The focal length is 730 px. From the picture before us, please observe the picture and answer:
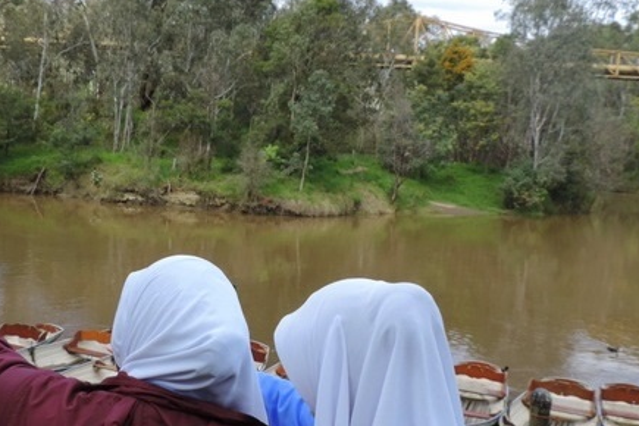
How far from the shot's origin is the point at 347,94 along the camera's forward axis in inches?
1076

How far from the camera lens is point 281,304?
14045 millimetres

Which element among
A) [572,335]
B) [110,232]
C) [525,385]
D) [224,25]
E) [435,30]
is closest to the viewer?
[525,385]

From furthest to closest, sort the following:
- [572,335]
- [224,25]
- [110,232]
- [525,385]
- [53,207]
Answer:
[224,25]
[53,207]
[110,232]
[572,335]
[525,385]

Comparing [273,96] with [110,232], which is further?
[273,96]

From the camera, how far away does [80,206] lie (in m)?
25.2

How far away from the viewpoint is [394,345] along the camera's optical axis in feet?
4.32

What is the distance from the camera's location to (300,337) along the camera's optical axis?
1.50 m

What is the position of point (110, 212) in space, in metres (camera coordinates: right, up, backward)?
(-7.12, 0.03, -24.31)

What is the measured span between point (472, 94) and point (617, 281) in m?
15.4

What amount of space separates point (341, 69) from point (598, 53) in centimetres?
1332

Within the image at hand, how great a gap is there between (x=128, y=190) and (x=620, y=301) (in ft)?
55.1

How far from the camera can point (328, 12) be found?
89.4ft

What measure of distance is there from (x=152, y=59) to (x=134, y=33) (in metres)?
1.72

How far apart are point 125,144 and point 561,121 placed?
712 inches

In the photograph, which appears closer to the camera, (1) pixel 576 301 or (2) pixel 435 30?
(1) pixel 576 301

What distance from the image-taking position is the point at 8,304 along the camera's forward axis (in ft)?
40.7

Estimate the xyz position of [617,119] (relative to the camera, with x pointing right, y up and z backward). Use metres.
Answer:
(14.45, 4.57, -37.05)

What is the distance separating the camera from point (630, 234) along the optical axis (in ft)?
92.5

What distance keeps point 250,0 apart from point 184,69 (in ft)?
13.0

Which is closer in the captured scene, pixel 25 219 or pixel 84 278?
pixel 84 278

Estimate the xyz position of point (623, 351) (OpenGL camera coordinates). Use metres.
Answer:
(5.19, -2.38, -13.10)

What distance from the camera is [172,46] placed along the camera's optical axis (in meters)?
30.0
